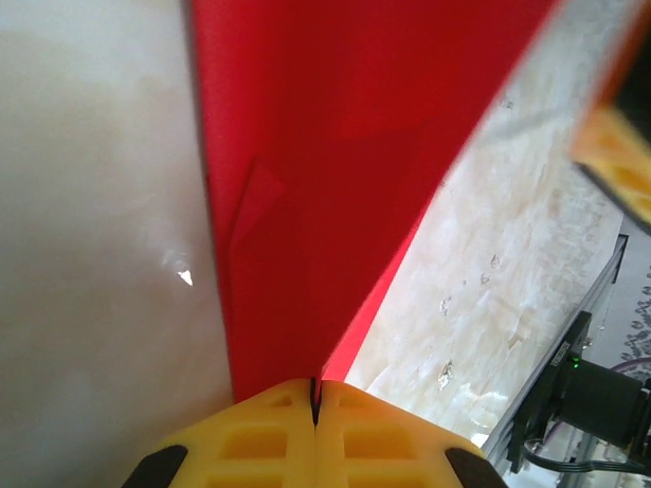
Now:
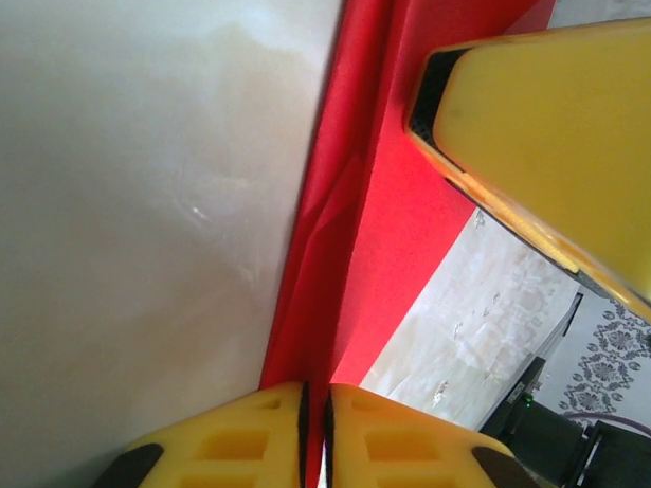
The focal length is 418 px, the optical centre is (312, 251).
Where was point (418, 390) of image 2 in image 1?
[409, 378]
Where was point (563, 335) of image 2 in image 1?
[612, 282]
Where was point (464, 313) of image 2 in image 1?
[449, 286]
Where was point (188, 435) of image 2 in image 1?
on the gripper
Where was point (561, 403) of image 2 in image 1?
[623, 355]
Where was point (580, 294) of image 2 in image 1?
[624, 236]
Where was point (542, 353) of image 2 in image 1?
[588, 305]
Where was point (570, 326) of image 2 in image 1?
[619, 272]
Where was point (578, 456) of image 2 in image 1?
[640, 413]
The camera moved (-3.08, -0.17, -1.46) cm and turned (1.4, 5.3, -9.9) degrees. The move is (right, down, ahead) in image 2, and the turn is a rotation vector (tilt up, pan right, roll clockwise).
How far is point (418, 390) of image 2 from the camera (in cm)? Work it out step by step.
Match in image 1: (409, 378)
Lens distortion: small
Corrected for the turn = (409, 378) rotated by (-1.4, -5.3, 9.9) degrees = (346, 399)
Shift in x = 346 - 418 = -72 px
Pixels from centre = 346 - 312 = 34 px
Depth = (focal length × move right - pixels from centre × move ahead) / shift = (418 × (-3.08) - 34 × (-1.46)) / (-72) = (-1287.44 - (-49.64)) / (-72) = -1237.8 / (-72) = 17.2 cm
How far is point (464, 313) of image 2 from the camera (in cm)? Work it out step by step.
Match in image 1: (449, 286)
Lens distortion: small
Corrected for the turn = (449, 286) rotated by (-1.4, -5.3, 9.9) degrees = (399, 315)
Shift in x = 399 - 464 = -65 px
Pixels from centre = 399 - 312 = 87 px
Depth = (focal length × move right - pixels from centre × move ahead) / shift = (418 × (-3.08) - 87 × (-1.46)) / (-65) = (-1287.44 - (-127.02)) / (-65) = -1160.42 / (-65) = 17.9 cm
